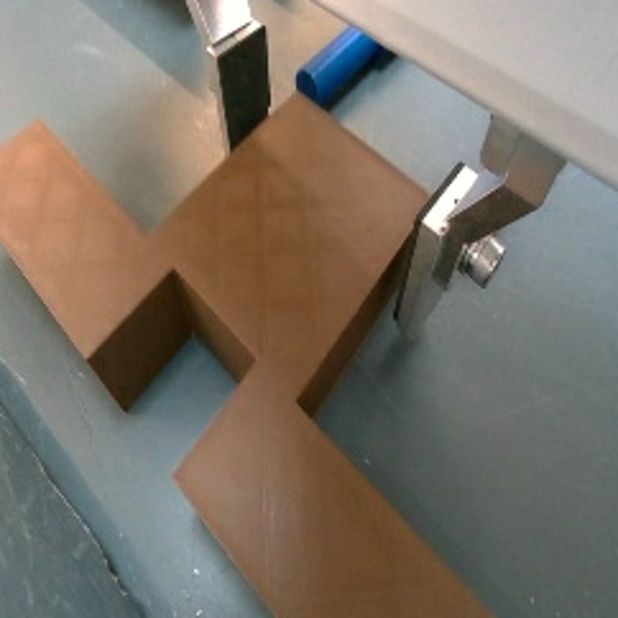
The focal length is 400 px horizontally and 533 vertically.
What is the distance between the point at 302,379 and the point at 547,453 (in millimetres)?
87

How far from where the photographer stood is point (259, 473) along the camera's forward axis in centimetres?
9.3

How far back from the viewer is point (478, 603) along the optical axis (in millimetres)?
84

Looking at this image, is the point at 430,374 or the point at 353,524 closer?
the point at 353,524

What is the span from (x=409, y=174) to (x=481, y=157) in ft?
0.26

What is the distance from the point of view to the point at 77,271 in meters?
0.11

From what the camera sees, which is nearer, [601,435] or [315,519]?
[315,519]

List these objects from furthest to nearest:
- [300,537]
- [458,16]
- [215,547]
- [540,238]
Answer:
[540,238] → [215,547] → [300,537] → [458,16]

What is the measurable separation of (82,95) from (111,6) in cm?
5.6

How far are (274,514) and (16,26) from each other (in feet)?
0.78

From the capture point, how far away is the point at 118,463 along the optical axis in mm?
123

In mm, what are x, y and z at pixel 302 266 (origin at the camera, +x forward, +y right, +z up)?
(116, -2, 9)

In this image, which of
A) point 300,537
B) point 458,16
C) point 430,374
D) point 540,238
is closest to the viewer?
point 458,16

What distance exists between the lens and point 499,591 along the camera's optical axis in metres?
0.11

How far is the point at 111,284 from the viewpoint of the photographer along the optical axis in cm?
11.1

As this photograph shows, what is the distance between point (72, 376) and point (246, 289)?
0.07 m

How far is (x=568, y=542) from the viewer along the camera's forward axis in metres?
0.12

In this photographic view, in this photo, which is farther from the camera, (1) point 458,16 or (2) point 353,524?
(2) point 353,524

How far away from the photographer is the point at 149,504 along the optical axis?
0.12 meters

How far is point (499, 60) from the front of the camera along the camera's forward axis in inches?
2.52

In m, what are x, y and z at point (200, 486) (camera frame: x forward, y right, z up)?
(0.092, -0.025, -0.031)

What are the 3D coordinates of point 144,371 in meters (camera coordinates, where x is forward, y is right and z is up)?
(0.127, -0.053, -0.015)
